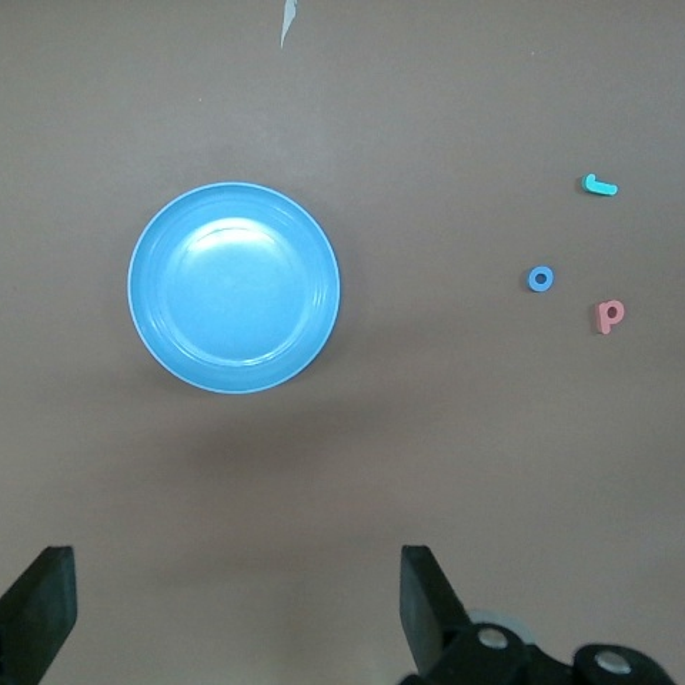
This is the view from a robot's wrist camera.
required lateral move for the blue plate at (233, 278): Left
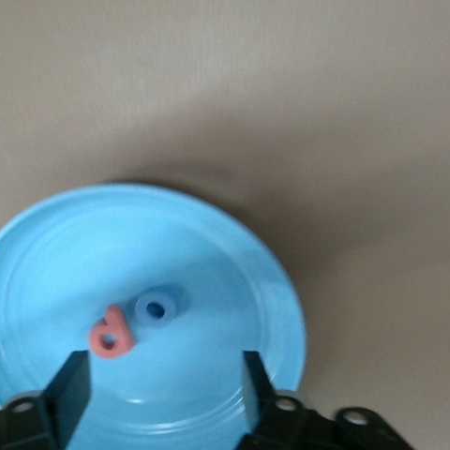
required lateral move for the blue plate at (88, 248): Left
